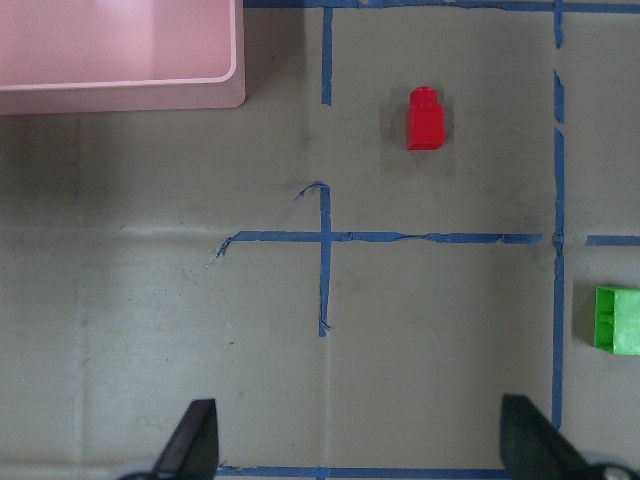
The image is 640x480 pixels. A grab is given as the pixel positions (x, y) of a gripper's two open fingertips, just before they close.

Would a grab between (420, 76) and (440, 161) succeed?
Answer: Yes

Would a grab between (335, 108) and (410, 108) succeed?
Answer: No

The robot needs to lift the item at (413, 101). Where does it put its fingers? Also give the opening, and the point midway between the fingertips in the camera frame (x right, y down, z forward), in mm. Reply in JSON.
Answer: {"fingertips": [[395, 120], [448, 119]], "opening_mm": 53, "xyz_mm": [100, -120, 466]}

